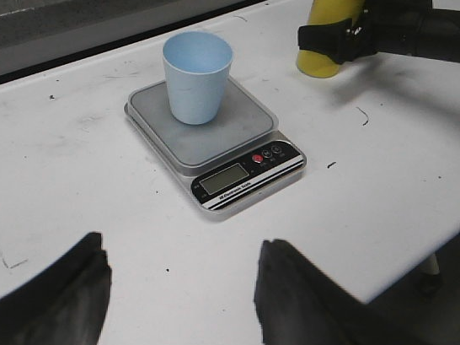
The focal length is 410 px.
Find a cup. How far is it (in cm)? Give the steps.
Pixel: (199, 57)
Edge pixels: (194, 31), (206, 122)
Apparent span = sqrt((206 - 194)^2 + (122 - 31)^2) = 92 px
Physical span: about 9.9 cm
Distance = focal length * physical span / apparent span = 410 * 9.9 / 92 = 44.1 cm
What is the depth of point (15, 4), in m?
0.53
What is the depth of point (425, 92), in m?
0.60
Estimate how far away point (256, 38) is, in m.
0.68
